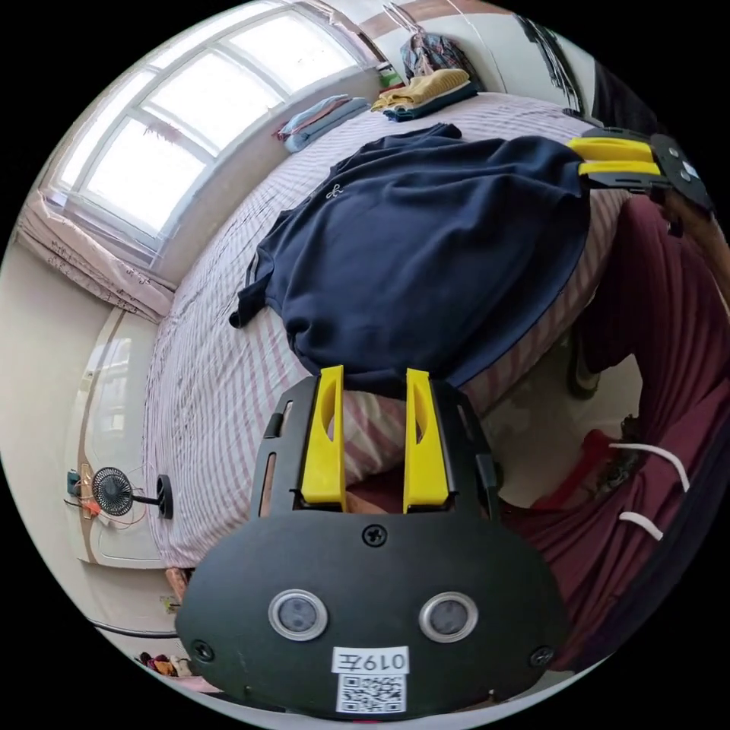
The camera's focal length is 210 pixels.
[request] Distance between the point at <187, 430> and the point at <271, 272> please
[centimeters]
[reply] 45.0 centimeters
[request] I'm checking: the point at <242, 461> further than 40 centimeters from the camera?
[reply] No
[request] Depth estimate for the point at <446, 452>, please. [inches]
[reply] 2.9 inches
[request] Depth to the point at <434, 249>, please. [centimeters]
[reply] 19.0 centimeters
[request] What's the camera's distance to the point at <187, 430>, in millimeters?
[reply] 423 millimeters
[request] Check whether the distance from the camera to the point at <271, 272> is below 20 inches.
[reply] Yes
